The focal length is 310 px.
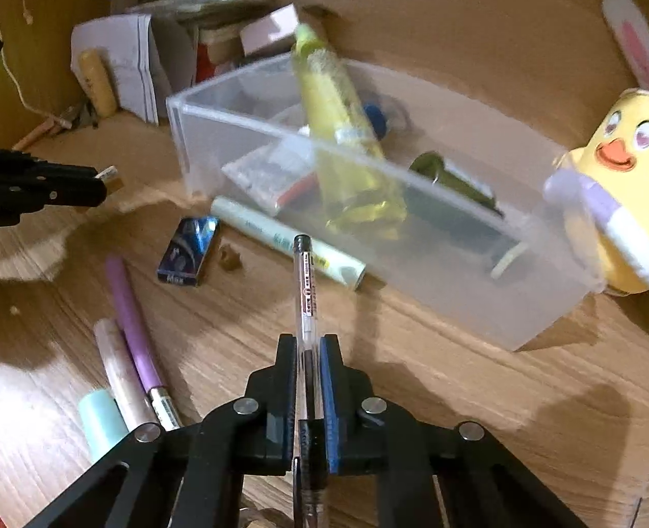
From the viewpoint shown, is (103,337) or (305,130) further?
(305,130)

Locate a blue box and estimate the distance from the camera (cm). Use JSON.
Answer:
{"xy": [188, 252], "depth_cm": 17.4}

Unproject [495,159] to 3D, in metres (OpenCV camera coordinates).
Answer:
(0.151, -0.091, 0.238)

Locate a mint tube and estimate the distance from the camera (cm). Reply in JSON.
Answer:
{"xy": [103, 426], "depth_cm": 9.9}

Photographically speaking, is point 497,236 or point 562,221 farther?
point 562,221

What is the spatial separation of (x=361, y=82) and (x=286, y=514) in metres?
0.31

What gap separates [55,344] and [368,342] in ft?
0.59

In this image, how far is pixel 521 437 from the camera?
0.408 feet

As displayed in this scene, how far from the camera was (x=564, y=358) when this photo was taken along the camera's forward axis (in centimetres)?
15.6

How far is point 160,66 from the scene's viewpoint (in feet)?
0.80

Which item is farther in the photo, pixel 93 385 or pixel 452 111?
pixel 452 111

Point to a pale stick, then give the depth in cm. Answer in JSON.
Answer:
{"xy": [121, 377], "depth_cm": 11.5}

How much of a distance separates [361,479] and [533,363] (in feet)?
0.40

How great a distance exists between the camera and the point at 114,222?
0.641 feet

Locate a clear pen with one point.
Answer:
[306, 279]

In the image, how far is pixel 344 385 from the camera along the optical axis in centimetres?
8.6

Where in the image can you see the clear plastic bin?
[437,260]

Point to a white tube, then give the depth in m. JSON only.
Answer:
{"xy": [284, 239], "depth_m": 0.179}

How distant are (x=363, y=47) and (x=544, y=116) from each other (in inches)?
8.48

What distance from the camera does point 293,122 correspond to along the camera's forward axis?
0.28 m

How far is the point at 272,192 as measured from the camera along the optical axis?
6.95 inches

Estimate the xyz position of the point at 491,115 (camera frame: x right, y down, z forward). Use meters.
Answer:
(0.137, -0.120, 0.209)

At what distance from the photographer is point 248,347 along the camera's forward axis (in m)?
0.15
